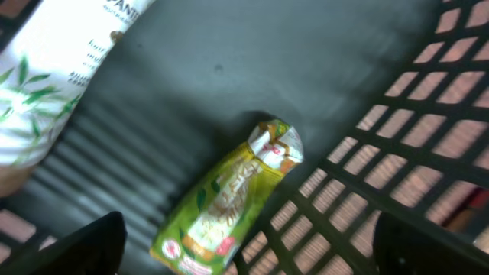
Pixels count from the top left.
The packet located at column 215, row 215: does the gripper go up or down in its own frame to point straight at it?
Down
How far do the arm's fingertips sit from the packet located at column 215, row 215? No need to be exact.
Around 0.08 m
